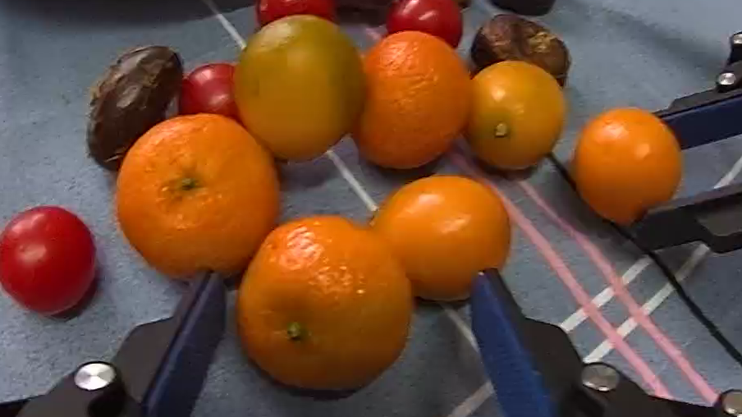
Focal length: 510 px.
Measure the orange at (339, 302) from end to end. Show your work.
True size ≈ 4.1 cm
Edge pixels: (235, 302), (414, 302)
Size in the image = 414 - 235 = 179 px
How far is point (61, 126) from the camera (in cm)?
16.3
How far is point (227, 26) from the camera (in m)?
0.20
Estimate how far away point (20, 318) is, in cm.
12.0
